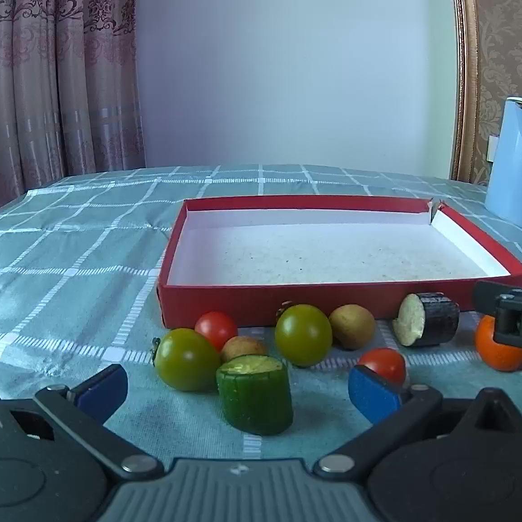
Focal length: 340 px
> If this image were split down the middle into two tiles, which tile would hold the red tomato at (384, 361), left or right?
right
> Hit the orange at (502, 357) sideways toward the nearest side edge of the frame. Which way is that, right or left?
right
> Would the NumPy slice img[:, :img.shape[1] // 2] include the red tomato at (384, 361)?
no
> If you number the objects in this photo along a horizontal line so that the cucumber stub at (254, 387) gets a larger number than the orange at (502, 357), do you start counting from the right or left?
right
